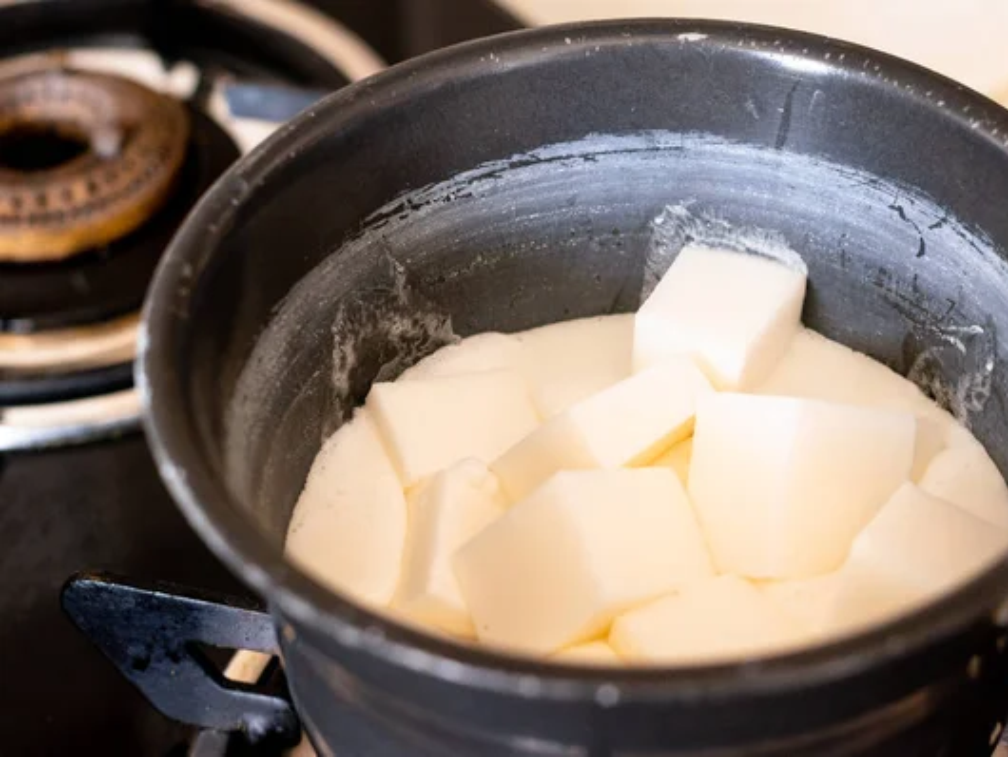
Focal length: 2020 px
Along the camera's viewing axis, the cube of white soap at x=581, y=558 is 330 millimeters out.
